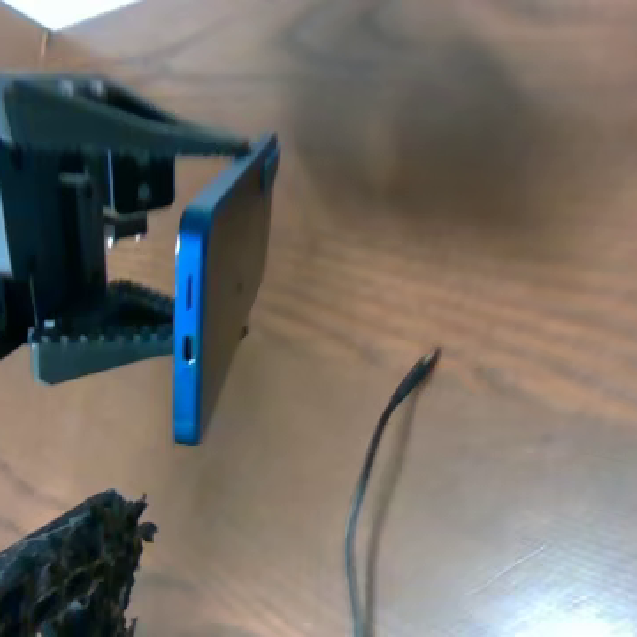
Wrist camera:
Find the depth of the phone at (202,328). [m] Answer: 0.151 metres
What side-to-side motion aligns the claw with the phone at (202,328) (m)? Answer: 0.051 metres to the left
